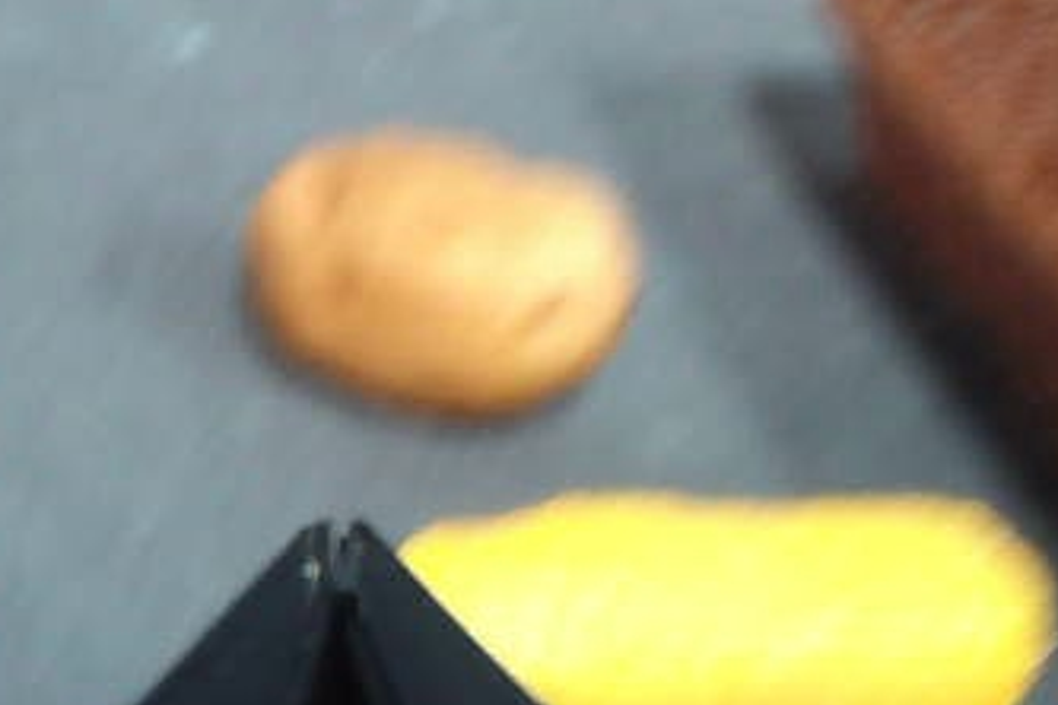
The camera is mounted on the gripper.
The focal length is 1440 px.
<question>Give me the width of the potato near 440,271, please. Use inches.</question>
<answer>3.6 inches</answer>
<question>From where the camera stands, is the corn cob near 745,620 or the potato near 440,271 closer?</question>
<answer>the corn cob</answer>
<question>Distance between the potato near 440,271 and the corn cob near 745,620 please
Use inches.</question>
<answer>Approximately 4.0 inches.</answer>
